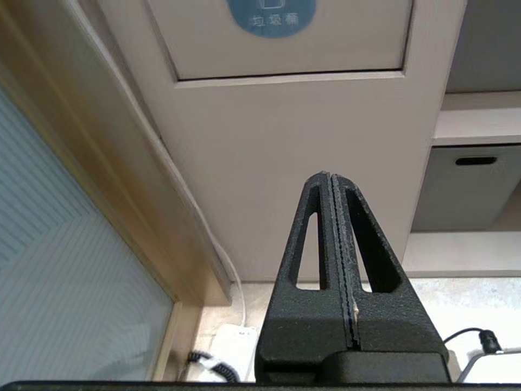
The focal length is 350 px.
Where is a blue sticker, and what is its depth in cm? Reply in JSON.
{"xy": [271, 18], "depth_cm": 38.9}
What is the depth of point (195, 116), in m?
0.475
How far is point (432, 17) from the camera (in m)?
0.380
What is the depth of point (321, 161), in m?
0.538
